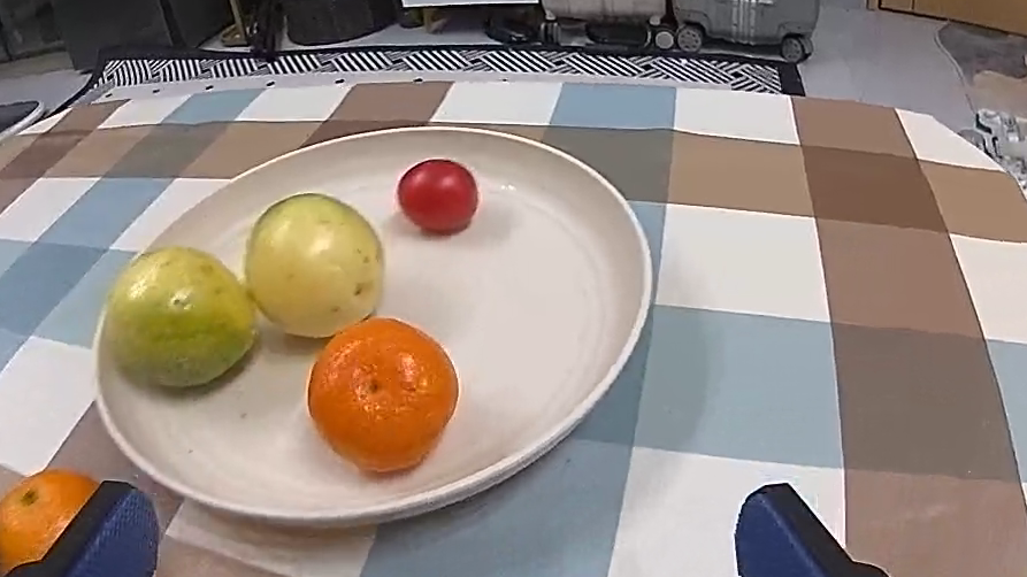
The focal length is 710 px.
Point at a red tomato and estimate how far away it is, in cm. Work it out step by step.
Pixel: (436, 192)
Edge pixels: (398, 196), (477, 196)
Apparent span = 477 - 398 = 79 px
Actual span ≈ 3.1 cm
Depth = focal length × actual span / apparent span = 710 × 3.1 / 79 = 27.9 cm
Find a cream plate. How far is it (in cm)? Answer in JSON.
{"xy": [538, 295], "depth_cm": 25.0}
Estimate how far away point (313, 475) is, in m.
0.20
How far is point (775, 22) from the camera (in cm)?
134.0
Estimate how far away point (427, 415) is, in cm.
18.9
